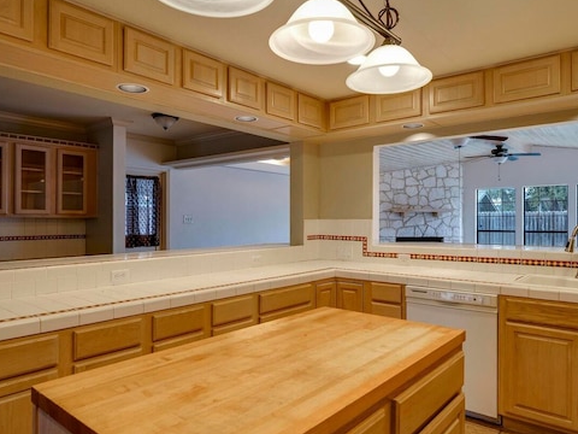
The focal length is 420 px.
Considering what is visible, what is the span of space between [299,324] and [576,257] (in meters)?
2.33

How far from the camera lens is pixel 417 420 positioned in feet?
3.89

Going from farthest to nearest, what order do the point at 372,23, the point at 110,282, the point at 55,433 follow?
the point at 110,282 > the point at 372,23 > the point at 55,433

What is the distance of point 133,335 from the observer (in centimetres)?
210

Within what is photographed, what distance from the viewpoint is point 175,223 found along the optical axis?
645cm

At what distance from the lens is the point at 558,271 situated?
292 centimetres

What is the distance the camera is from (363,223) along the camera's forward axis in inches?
153

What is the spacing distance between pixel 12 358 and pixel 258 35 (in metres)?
2.02

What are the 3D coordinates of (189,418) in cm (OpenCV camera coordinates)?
(-20, 40, 84)

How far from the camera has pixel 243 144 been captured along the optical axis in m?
5.34

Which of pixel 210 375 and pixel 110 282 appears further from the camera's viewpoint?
pixel 110 282

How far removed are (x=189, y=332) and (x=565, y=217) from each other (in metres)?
8.09

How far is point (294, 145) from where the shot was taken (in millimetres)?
4112

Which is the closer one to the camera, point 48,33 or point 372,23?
point 372,23

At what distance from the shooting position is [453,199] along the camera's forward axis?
8602 millimetres

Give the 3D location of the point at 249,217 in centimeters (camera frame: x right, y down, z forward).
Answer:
(-72, 1, 780)

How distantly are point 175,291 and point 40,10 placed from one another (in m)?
1.53

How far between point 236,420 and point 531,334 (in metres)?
2.23

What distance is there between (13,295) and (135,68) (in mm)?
1356

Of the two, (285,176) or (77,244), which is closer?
(77,244)

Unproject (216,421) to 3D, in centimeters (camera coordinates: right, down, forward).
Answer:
(-14, 41, 83)

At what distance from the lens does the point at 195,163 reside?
5.93 meters

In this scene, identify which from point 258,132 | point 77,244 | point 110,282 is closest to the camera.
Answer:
point 110,282
